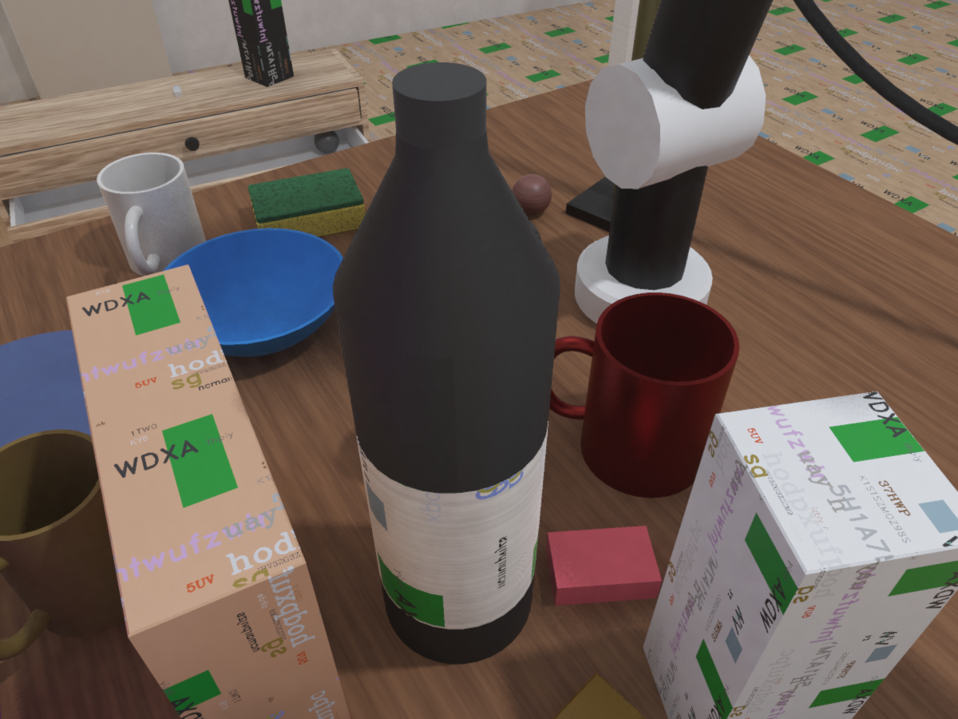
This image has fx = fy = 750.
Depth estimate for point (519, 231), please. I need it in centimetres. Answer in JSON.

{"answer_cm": 26.6}

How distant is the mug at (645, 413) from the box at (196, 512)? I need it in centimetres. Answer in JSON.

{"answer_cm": 26.5}

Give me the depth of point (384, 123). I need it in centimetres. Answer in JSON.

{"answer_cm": 244.0}

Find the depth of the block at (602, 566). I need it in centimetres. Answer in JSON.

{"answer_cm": 44.2}

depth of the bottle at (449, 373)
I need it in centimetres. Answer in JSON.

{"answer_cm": 26.6}

